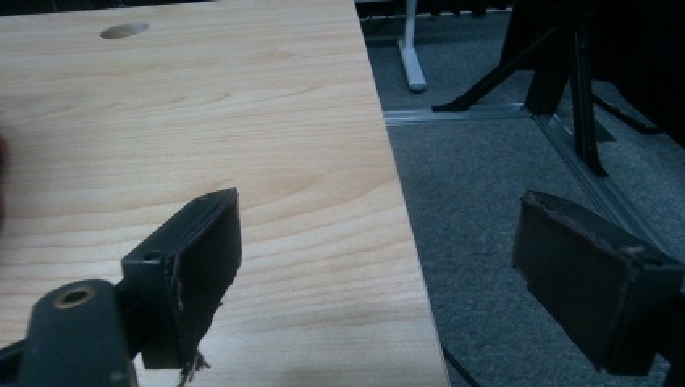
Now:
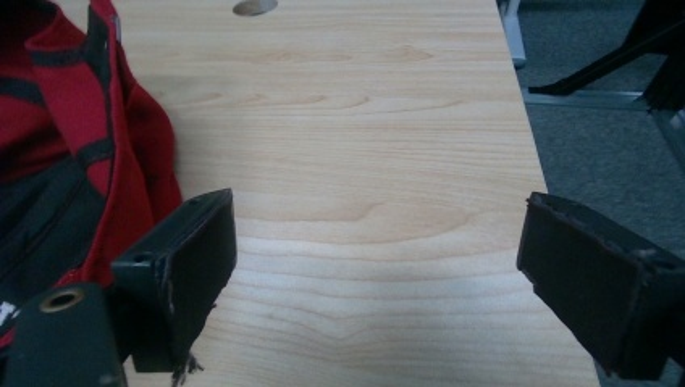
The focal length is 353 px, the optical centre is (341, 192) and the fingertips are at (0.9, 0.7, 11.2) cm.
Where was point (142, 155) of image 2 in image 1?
out of view
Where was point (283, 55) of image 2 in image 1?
[147, 67]
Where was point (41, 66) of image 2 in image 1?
out of view
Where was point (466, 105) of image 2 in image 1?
[322, 89]
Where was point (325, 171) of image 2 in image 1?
[175, 160]
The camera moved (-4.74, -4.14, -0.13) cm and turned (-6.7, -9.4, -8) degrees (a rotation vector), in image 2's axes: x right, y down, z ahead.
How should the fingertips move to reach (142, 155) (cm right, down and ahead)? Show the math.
In image 1: out of view, so can't triangulate
Depth ≈ 20.4 cm
Right of the camera = (x - centre x) · depth / focal length = (142 - 341) · 20.4 / 353 = -11.5 cm
Down from the camera = (y - centre y) · depth / focal length = (155 - 192) · 20.4 / 353 = -2.1 cm
From the fingertips = (right, down, depth) - fingertips = (-11.5, -2.1, 20.4) - (0.9, 0.7, 11.2) = (-12.4, -2.8, 9.2) cm
Between the fingers? no
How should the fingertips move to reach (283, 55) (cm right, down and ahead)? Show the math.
In image 1: (147, 67)
Lens distortion: small
With the camera's turn undone = (147, 67) rotated by (6.7, 9.4, 8) degrees = (230, 7)
Parallax in x = 230 - 283 = -53 px
Pixels from centre = 230 - 341 = -111 px
Depth = (focal length · move right - pixels from centre · move ahead) / parallax = (353 · (-4.74) - (-111) · (-0.13)) / (-53) = (-1673.22 - 14.43) / (-53) = -1687.65 / (-53) = 31.8 cm
Right of the camera = (x - centre x) · depth / focal length = (283 - 341) · 31.8 / 353 = -5.2 cm
Down from the camera = (y - centre y) · depth / focal length = (55 - 192) · 31.8 / 353 = -12.3 cm
From the fingertips = (right, down, depth) - fingertips = (-5.2, -12.3, 31.8) - (0.9, 0.7, 11.2) = (-6.1, -13.0, 20.6) cm
Between the fingers? no
